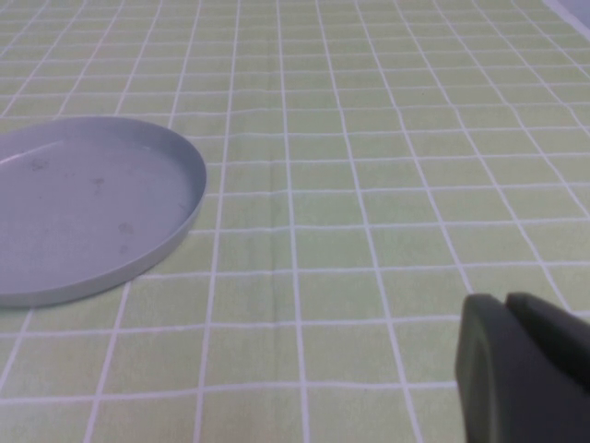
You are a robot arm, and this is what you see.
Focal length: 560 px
> does the point at (x=498, y=170) sit further than 30 centimetres away from the lens
Format: JSON
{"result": true}
> How far back from the lens is the point at (x=423, y=391)? [centimetres] Format: JSON
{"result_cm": 28.1}
> Tell me whether the point at (x=501, y=343) is closer to the camera than the point at (x=55, y=103). Format: JSON
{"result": true}
> Which one is closer to the lens, the point at (x=193, y=316) or the point at (x=571, y=205), in this image? Format: JSON
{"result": "point at (x=193, y=316)"}
> How far does the camera sit from the point at (x=541, y=234)? [centimetres] Format: JSON
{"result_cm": 37.6}
> I'm wondering how far the point at (x=501, y=343) is from the point at (x=541, y=234). [centimetres] Format: JSON
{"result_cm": 31.2}
